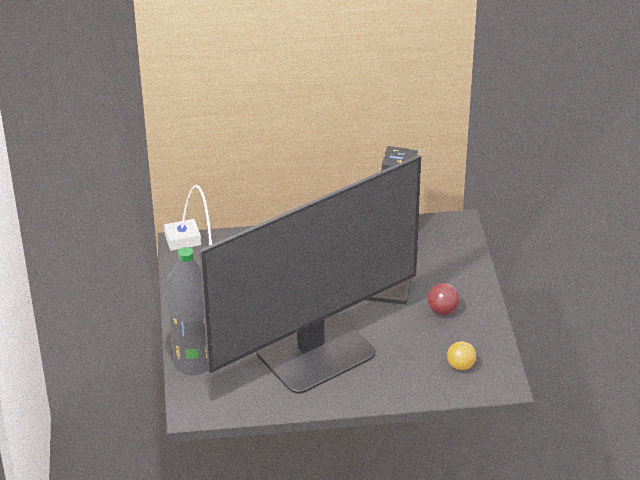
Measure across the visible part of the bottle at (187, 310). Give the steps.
True size ≈ 7.1 cm
Edge pixels: (169, 312), (202, 310)
Size in the image = √((202 - 169)² + (312 - 310)²) = 33 px
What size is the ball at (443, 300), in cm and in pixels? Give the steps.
True size ≈ 6.8 cm
Edge pixels: (443, 283), (443, 314)
Size in the image = 314 - 283 = 31 px
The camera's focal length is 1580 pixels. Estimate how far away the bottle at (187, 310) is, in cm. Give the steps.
Depth = focal length × true size / size in the image = 1580 × 7.1 / 33 = 339.9 cm
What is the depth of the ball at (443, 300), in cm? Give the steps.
Depth = focal length × true size / size in the image = 1580 × 6.8 / 31 = 346.6 cm
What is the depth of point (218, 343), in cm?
322.9
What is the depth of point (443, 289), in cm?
349.8
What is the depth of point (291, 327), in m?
3.339
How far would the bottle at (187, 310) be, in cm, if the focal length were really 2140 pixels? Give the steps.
Depth = focal length × true size / size in the image = 2140 × 7.1 / 33 = 460.4 cm
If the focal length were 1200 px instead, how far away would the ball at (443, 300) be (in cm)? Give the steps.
Depth = focal length × true size / size in the image = 1200 × 6.8 / 31 = 263.2 cm
